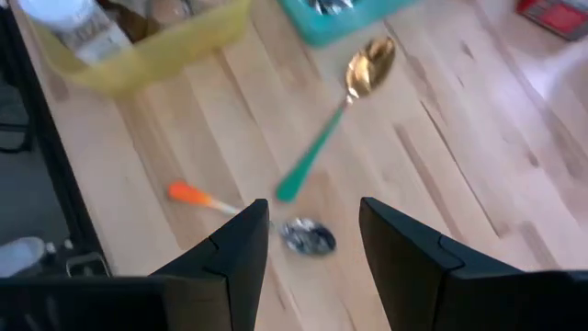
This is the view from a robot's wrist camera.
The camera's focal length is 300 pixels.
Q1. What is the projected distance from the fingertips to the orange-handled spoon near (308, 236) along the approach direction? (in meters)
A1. Something like 0.144 meters.

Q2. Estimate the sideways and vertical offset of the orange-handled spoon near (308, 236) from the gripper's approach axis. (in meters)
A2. Go 0.005 meters to the right and 0.107 meters down.

